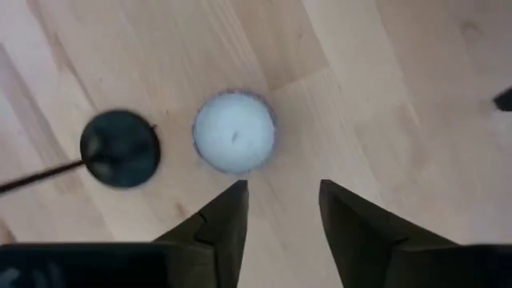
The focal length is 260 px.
With depth held fixed, what translation aligns the gripper with the white candle near (x=236, y=131)? -> 25 millimetres to the left, 2 millimetres up
how far ahead of the gripper tips is the white candle near (x=236, y=131) along its axis -> roughly 76 millimetres
